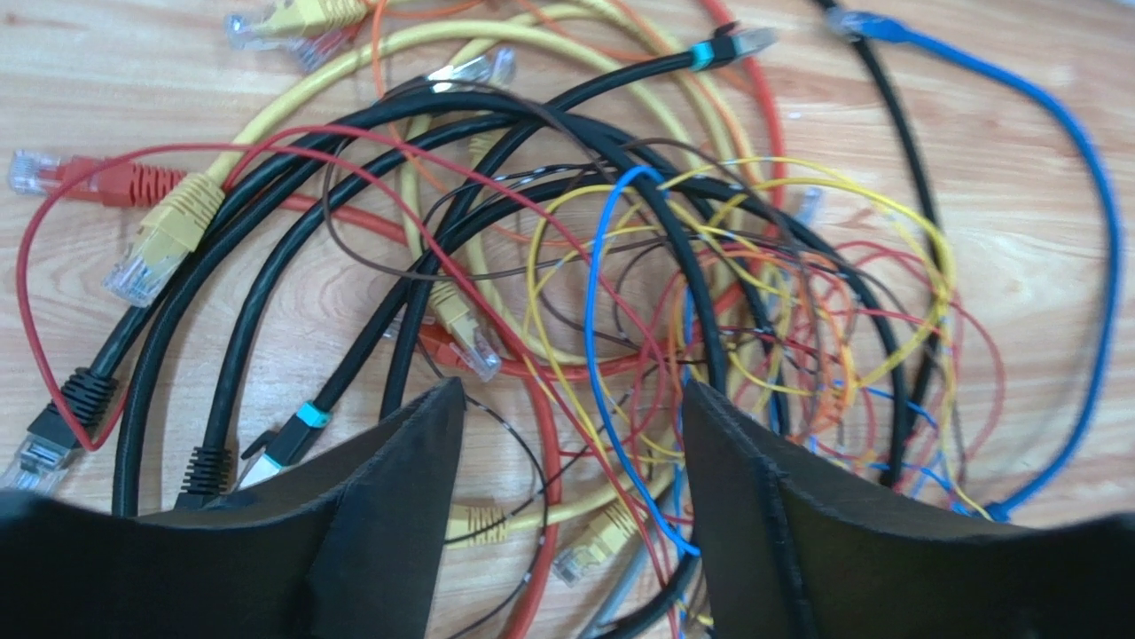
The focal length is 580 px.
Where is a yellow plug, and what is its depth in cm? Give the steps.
Position in the image: (175, 223)
Opposite edges: (118, 295), (213, 180)
Size in the image = sqrt((213 - 118)^2 + (295 - 180)^2) = 149 px
Physical size: about 4.4 cm
Depth = focal length * physical size / size in the image = 580 * 4.4 / 149 = 17.1 cm
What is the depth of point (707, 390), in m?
0.134
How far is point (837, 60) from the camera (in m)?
0.279
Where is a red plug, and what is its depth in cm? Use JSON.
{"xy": [131, 185], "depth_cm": 17.7}
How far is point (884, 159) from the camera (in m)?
0.287
